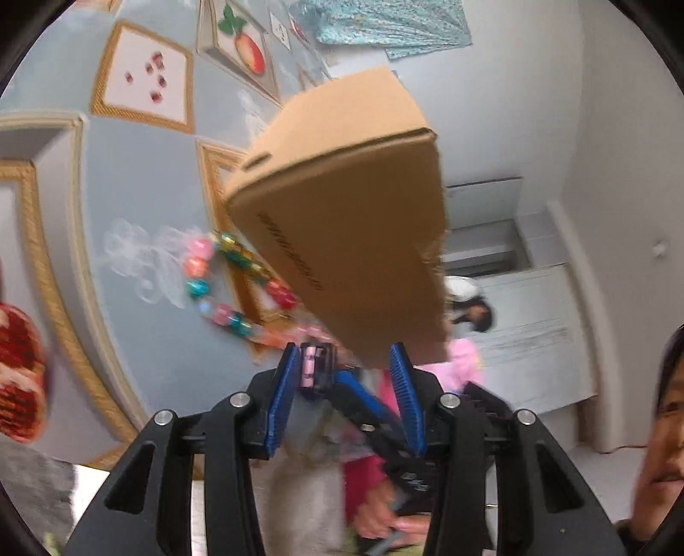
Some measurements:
Compute the depth of pixel x=206, y=167 in camera coordinates.
(A) 4.2 in
(B) 2.2 in
Answer: A
Compute the depth of pixel x=244, y=373 in camera coordinates.
(A) 4.5 in
(B) 2.8 in
Answer: A
Compute the depth of pixel x=505, y=255 in camera coordinates.
(A) 135.2 in
(B) 62.4 in
(C) 28.8 in
(D) 293.2 in
Answer: A
Compute the depth of pixel x=540, y=282 in camera coordinates.
(A) 208.1 in
(B) 96.6 in
(C) 448.7 in
(D) 967.2 in
Answer: B
Compute the depth of pixel x=543, y=320 in camera coordinates.
(A) 25.6 in
(B) 90.6 in
(C) 13.6 in
(D) 48.2 in
Answer: B
Compute the depth of pixel x=390, y=421 in camera coordinates.
(A) 3.2 in
(B) 6.6 in
(C) 9.5 in
(D) 4.6 in
Answer: B
Find the distance between pixel x=420, y=446 and pixel x=244, y=373.
(A) 2.2 in
(B) 3.4 in
Answer: B
Pixel x=390, y=421 to pixel x=540, y=282, how far?
(A) 127.6 in
(B) 256.8 in
(C) 516.9 in
(D) 63.4 in
Answer: A
